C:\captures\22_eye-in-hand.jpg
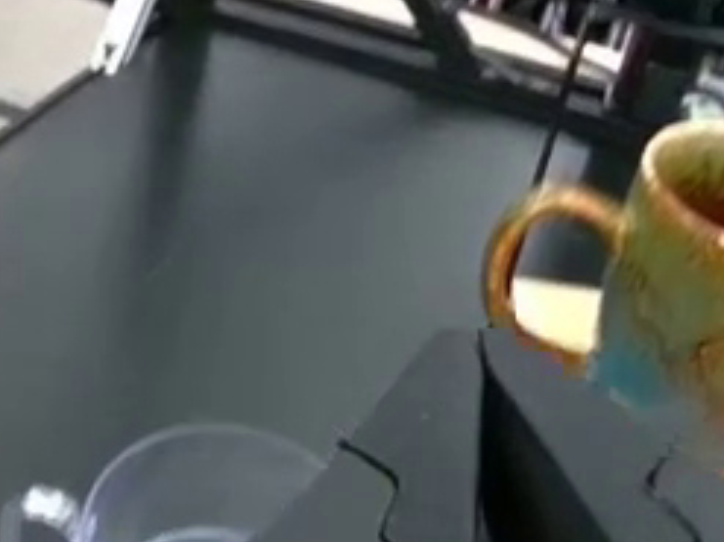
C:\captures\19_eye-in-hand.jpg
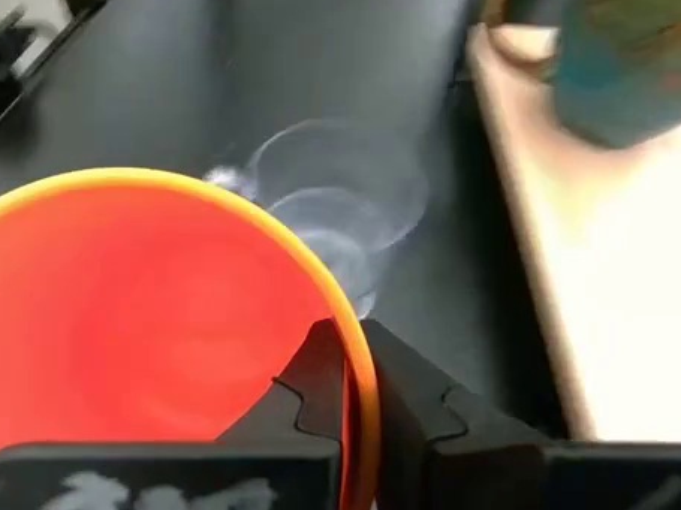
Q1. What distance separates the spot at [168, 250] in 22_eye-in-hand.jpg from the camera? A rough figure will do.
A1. About 49 cm.

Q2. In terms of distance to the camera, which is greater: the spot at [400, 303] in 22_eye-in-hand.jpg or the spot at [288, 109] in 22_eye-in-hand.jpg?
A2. The spot at [288, 109] in 22_eye-in-hand.jpg.

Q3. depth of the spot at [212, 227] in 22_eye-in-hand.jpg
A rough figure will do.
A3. About 52 cm.

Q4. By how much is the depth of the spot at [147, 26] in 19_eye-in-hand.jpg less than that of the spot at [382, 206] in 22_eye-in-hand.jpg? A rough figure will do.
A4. 18 cm.

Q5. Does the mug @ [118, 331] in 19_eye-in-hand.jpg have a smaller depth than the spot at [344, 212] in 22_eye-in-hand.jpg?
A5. Yep.

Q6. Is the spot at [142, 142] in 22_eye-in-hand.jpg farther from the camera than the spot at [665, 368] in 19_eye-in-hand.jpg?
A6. Yep.

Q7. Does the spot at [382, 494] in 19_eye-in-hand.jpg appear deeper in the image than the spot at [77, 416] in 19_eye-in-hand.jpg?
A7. Nope.

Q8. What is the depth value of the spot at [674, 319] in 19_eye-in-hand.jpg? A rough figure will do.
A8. About 24 cm.

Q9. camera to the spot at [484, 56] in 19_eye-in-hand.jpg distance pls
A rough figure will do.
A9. About 34 cm.

